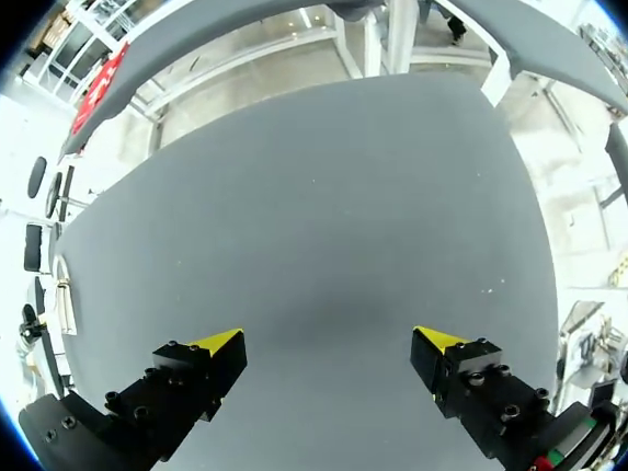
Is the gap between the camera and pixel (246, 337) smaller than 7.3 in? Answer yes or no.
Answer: no
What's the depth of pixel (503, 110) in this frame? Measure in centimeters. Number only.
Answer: 22.0
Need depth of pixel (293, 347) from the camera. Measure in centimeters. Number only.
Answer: 22.0
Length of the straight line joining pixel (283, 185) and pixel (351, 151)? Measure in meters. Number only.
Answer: 0.085
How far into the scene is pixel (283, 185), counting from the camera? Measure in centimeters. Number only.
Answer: 25.4
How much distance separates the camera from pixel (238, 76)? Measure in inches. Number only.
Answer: 52.6
